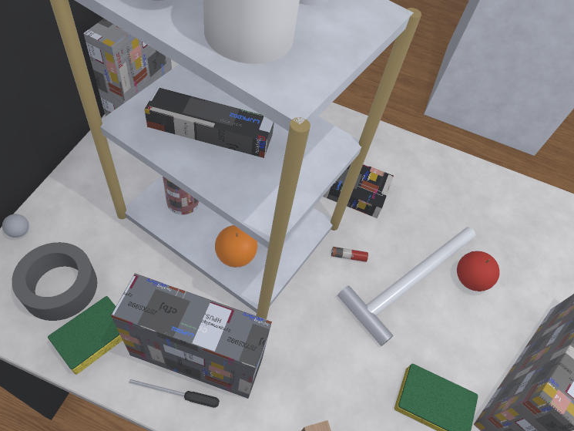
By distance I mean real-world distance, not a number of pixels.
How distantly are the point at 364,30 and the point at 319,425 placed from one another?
0.53 m

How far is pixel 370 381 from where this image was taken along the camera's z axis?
78.0 cm

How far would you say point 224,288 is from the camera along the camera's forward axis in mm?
832

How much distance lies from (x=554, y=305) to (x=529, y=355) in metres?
0.16

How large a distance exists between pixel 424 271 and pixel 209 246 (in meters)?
0.38

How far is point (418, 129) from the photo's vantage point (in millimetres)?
2179

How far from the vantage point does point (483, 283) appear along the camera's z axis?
845 mm

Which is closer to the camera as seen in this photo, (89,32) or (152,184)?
(89,32)

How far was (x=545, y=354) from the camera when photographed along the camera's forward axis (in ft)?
2.34

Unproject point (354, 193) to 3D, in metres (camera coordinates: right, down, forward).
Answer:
(0.129, -0.043, 0.935)

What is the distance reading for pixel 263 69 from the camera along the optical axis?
0.47 m

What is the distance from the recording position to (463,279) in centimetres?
86.4

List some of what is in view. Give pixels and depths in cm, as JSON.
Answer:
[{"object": "hammer", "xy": [400, 287], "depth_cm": 84.8}, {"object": "battery", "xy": [349, 254], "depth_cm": 88.3}, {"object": "sponge", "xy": [87, 336], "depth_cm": 73.3}]

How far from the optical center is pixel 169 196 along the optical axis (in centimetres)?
84.4

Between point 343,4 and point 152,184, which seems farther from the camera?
point 152,184

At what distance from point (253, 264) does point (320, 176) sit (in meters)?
0.24

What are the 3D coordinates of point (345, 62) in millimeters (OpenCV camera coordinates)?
(59, -153, 488)
